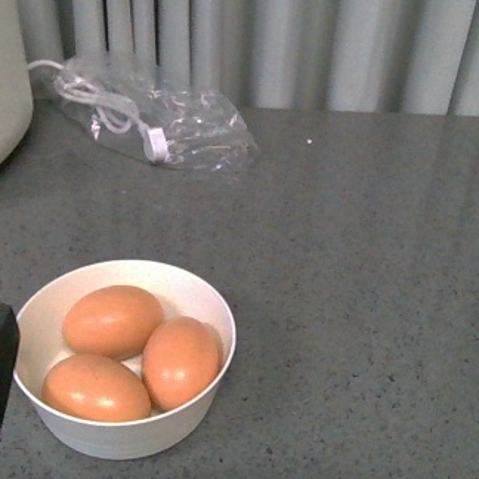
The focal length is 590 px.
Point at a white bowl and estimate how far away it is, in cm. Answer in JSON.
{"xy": [184, 293], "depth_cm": 35.5}
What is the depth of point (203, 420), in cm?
32.0
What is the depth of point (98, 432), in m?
0.271
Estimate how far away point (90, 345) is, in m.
0.329
